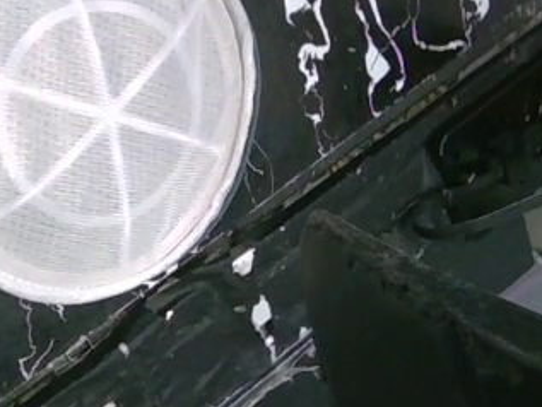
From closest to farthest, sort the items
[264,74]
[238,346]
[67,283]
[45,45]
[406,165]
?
1. [45,45]
2. [67,283]
3. [264,74]
4. [238,346]
5. [406,165]

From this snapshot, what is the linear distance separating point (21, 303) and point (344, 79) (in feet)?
0.630

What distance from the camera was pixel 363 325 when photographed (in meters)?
0.120

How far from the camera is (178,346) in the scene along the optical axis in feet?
1.165

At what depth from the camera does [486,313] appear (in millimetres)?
98

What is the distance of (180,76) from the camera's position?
0.304 m

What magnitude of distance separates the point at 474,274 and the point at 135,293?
219 millimetres

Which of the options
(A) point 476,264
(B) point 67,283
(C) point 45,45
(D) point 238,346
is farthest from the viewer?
(A) point 476,264

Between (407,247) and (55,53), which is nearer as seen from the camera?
(55,53)

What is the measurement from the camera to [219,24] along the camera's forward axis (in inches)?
12.48

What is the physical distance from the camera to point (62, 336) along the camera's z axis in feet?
1.036

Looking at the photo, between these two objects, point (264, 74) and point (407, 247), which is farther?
point (407, 247)

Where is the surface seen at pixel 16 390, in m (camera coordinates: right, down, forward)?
(-0.107, 0.080, 0.308)

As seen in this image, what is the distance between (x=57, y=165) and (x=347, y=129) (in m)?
0.166

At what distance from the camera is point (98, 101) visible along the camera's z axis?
281 mm

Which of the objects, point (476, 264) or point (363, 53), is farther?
point (476, 264)

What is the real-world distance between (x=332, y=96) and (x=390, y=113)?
41 mm

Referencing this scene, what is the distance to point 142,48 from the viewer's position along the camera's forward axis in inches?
11.46

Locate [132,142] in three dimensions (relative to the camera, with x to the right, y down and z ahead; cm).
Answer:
(-5.5, -2.4, 29.4)

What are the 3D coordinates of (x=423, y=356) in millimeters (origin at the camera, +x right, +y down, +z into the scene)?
(18, 18, 99)

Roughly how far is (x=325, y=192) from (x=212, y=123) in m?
0.090

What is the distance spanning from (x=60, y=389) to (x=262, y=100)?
161 mm

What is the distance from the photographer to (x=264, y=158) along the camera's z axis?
1.187ft
